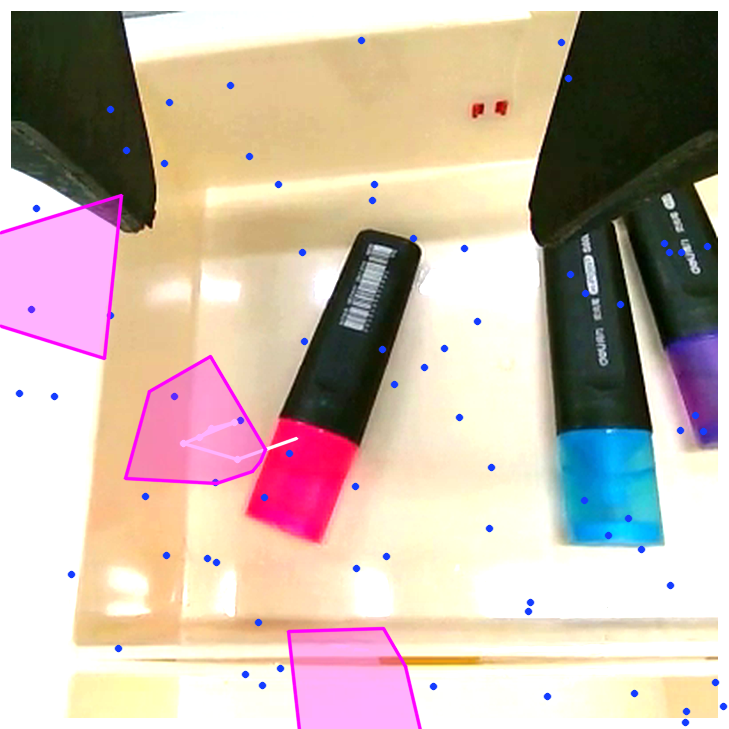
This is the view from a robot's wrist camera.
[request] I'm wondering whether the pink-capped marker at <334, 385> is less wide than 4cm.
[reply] Yes
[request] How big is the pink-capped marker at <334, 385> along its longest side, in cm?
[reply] I'd guess 10.4cm.
